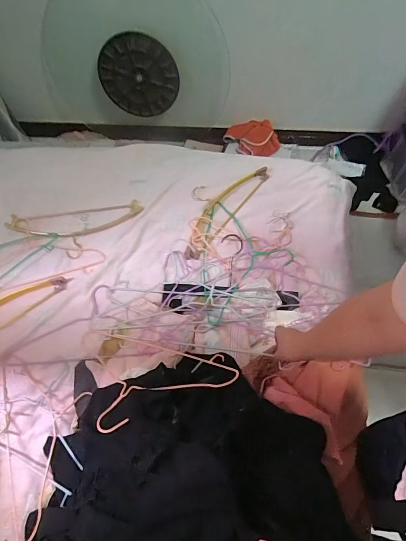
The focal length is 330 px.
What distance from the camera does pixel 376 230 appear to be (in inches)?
53.07

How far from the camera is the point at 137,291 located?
0.85m

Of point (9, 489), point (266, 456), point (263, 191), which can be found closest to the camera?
point (266, 456)

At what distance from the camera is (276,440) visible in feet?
1.89

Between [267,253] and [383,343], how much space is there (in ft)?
1.55

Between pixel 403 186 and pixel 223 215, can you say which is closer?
pixel 223 215

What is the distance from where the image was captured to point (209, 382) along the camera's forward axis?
64.7 cm

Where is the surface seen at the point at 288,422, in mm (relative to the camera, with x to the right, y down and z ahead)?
(155, 276, 595)

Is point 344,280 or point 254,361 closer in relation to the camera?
point 254,361

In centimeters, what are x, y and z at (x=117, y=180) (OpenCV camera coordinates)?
(-25.1, -26.2, 95.8)

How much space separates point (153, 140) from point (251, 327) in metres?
1.14

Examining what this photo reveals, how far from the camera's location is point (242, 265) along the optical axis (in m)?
0.86

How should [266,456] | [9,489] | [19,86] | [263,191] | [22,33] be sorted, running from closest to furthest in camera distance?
[266,456], [9,489], [263,191], [22,33], [19,86]

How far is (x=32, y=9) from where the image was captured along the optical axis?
3.496 ft

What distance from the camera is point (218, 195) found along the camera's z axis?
0.94 m

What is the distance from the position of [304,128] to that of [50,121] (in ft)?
3.69

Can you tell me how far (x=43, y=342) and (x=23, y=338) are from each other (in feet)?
0.18

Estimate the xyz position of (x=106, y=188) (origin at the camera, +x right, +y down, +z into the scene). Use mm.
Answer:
(-278, -237, 950)

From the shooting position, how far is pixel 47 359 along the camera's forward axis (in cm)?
78.1

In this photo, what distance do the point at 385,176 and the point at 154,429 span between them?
142.0 centimetres

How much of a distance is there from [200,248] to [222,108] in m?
0.76

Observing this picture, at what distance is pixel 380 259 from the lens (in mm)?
1304

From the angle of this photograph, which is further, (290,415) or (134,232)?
(134,232)
